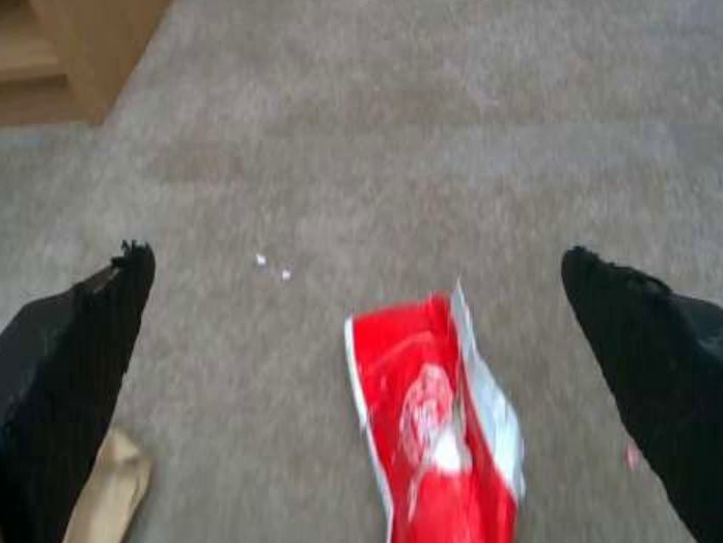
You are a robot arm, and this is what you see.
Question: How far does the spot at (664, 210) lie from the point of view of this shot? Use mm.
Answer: 395 millimeters

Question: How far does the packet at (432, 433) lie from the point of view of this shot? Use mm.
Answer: 282 millimeters

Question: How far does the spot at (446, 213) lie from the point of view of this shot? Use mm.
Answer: 425 millimeters

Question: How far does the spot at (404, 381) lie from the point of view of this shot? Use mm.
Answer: 308 millimeters

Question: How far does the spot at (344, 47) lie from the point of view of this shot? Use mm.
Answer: 580 millimeters

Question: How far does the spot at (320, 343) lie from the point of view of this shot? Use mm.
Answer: 377 millimeters

